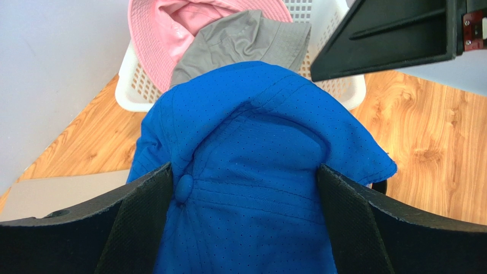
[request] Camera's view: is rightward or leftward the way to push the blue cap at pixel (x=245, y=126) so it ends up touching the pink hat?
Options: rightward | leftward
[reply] leftward
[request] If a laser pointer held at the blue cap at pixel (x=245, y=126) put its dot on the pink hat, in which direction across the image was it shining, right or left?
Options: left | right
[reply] left
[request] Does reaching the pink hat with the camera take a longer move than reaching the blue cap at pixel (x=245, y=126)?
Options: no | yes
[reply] yes
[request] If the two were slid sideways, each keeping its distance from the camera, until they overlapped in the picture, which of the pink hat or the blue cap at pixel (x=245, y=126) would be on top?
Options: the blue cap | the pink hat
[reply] the blue cap
